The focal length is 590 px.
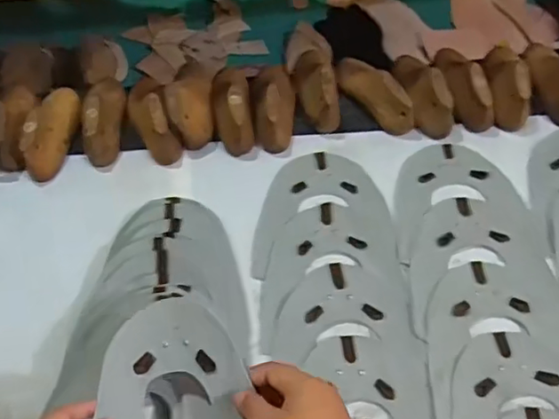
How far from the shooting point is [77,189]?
667 millimetres

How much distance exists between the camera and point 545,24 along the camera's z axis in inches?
41.26

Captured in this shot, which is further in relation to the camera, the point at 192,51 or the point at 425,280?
the point at 192,51

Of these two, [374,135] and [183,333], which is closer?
[183,333]

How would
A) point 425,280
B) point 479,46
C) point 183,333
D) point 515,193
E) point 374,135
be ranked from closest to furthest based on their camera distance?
point 183,333, point 425,280, point 515,193, point 374,135, point 479,46

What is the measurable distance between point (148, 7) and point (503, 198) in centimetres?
75.2

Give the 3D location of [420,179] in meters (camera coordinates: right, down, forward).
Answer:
(0.160, -0.034, 0.664)

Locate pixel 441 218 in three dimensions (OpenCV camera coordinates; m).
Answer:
(0.174, 0.010, 0.632)

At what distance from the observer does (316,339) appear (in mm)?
554

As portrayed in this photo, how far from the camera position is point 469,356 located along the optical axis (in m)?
0.535

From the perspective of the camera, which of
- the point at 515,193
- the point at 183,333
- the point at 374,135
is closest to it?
the point at 183,333

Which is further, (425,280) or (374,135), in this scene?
(374,135)

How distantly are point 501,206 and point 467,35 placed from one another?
1.622 feet

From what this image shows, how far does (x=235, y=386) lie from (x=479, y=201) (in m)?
0.346

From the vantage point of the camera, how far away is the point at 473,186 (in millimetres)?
654

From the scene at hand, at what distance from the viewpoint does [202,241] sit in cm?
59.5

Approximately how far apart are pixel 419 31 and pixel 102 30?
59.5 centimetres

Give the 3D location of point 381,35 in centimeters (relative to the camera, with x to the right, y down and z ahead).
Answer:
(17.9, -30.4, 103.5)

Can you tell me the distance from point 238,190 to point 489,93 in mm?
305

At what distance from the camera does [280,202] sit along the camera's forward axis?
645 mm

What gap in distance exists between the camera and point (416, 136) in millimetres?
715

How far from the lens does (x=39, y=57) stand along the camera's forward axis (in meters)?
0.898

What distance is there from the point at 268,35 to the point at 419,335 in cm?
67.8
